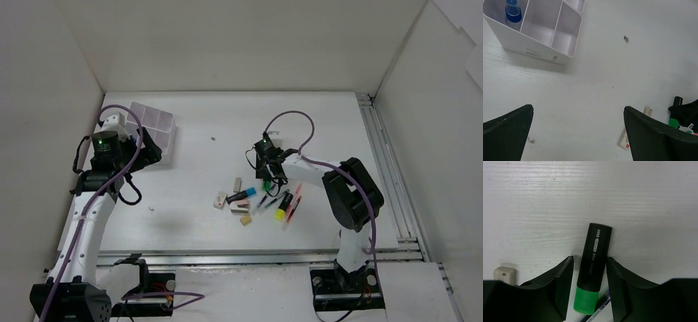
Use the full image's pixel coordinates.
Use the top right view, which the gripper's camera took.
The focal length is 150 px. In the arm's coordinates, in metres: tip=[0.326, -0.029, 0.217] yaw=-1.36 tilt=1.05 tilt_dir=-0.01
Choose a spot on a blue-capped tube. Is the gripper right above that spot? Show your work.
Blue-capped tube: pixel (512, 12)
Going straight down, the gripper lands at: (548, 108)
Gap right in the image ≈ -0.073 m
Gap up in the image ≈ 0.140 m
Image right, in the arm's axes = (cos(yaw), sin(yaw)) = (cos(-1.36), sin(-1.36)) = (0.209, -0.978)
Image up, in the arm's axes = (-sin(yaw), cos(yaw)) = (0.978, 0.209)
Move = gap right · image right + gap up · image up = -0.073 · (0.209, -0.978) + 0.140 · (0.978, 0.209) = (0.122, 0.101) m
Target = tip + move = (0.326, -0.029) + (0.122, 0.101) = (0.448, 0.072) m
Distance to move = √(0.122² + 0.101²) = 0.158 m
Lined up (within 0.02 m)? 0.158 ≥ 0.02, so no
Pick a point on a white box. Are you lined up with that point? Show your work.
White box: pixel (538, 50)
Going straight down, the gripper lands at: (548, 108)
Gap right in the image ≈ -0.031 m
Gap up in the image ≈ 0.109 m
Image right, in the arm's axes = (cos(yaw), sin(yaw)) = (cos(-1.36), sin(-1.36)) = (0.209, -0.978)
Image up, in the arm's axes = (-sin(yaw), cos(yaw)) = (0.978, 0.209)
Move = gap right · image right + gap up · image up = -0.031 · (0.209, -0.978) + 0.109 · (0.978, 0.209) = (0.100, 0.053) m
Target = tip + move = (0.326, -0.029) + (0.100, 0.053) = (0.426, 0.024) m
Distance to move = √(0.100² + 0.053²) = 0.113 m
Lined up (within 0.02 m)? 0.113 ≥ 0.02, so no
